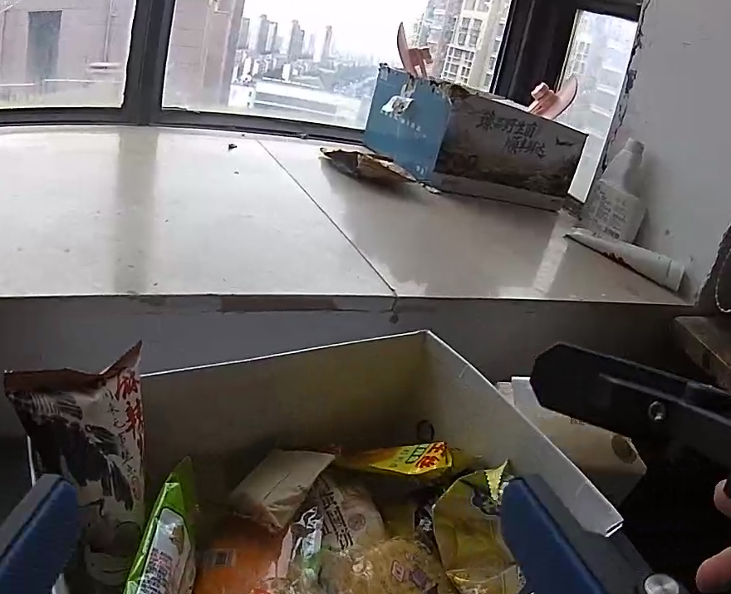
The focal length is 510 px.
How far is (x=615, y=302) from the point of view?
1.823 feet

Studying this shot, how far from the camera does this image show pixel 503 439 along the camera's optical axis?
0.34 metres

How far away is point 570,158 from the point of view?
0.82m

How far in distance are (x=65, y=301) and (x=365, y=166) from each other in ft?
1.51

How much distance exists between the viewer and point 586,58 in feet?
2.92

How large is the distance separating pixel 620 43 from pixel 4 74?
3.591 ft

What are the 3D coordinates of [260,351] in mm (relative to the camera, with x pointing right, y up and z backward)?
(-79, -41, -377)

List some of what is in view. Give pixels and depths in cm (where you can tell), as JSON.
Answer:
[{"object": "stone window ledge", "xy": [138, 222]}, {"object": "brown spicy-snack packet", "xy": [92, 446], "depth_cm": 20.8}, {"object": "white open box", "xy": [304, 388], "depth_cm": 34.1}, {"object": "blue printed carton", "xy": [478, 139], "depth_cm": 72.8}]

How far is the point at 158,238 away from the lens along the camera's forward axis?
398mm

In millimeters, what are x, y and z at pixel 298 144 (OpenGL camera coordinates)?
(-104, 248, -804)

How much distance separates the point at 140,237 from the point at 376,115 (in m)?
0.58

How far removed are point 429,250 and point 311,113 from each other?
0.51 m

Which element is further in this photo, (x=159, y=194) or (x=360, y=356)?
(x=159, y=194)

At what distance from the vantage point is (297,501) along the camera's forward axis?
0.30 m

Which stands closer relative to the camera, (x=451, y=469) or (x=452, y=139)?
(x=451, y=469)

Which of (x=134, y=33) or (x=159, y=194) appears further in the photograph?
(x=134, y=33)

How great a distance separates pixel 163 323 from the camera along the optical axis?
13.10 inches

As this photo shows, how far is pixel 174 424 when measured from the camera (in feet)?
0.95
